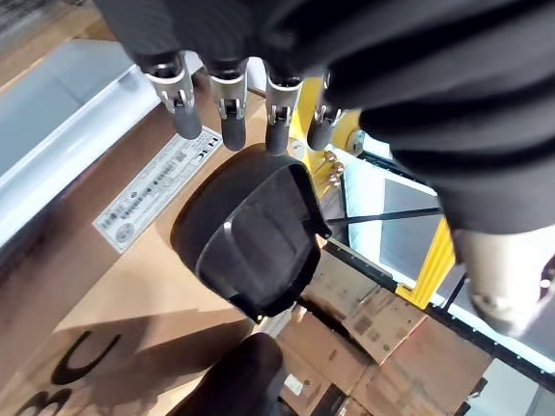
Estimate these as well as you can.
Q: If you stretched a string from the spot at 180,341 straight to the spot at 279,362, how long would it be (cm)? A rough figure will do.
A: 18
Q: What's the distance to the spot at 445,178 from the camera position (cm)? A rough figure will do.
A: 7
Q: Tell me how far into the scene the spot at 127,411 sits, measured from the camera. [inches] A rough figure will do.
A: 12
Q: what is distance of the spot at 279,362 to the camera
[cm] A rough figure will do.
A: 43
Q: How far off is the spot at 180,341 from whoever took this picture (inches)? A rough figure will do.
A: 12
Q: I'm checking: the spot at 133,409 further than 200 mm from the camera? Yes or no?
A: yes
